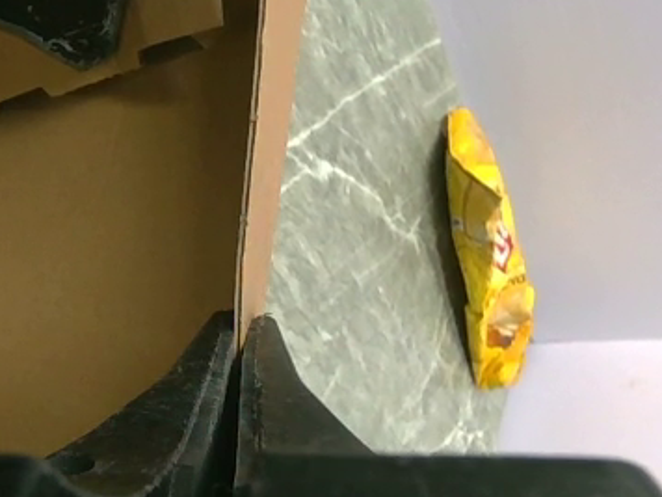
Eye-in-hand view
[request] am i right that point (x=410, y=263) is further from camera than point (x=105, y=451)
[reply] Yes.
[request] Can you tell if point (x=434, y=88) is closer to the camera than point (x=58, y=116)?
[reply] No.
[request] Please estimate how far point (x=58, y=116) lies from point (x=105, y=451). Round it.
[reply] 16 cm.
